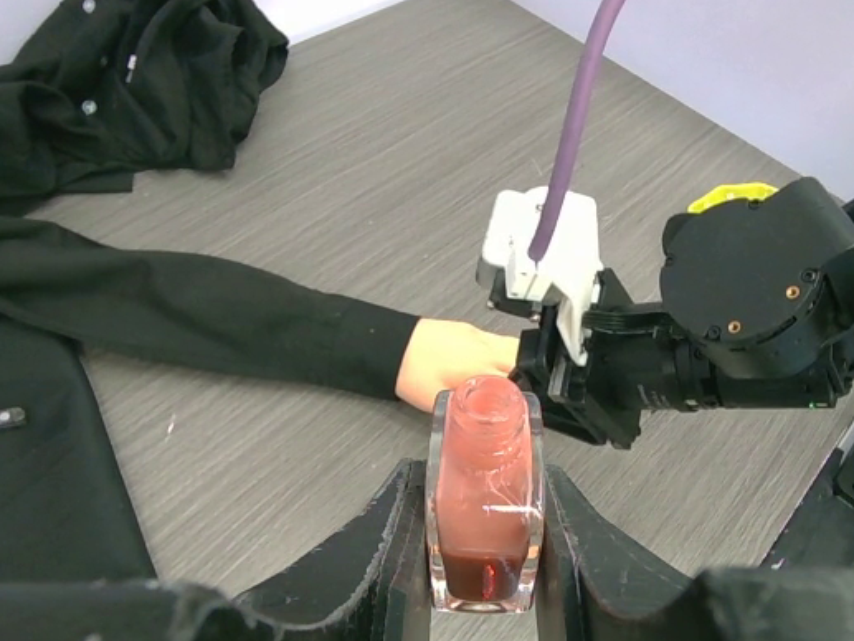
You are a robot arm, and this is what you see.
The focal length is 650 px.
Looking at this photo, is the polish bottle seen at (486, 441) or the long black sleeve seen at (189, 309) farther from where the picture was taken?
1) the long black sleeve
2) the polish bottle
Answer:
1
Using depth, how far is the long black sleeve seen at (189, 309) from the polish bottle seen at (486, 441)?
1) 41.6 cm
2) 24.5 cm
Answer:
1
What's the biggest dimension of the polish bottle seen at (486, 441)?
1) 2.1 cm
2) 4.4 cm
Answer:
2
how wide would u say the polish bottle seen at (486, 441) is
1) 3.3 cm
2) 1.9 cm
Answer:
2
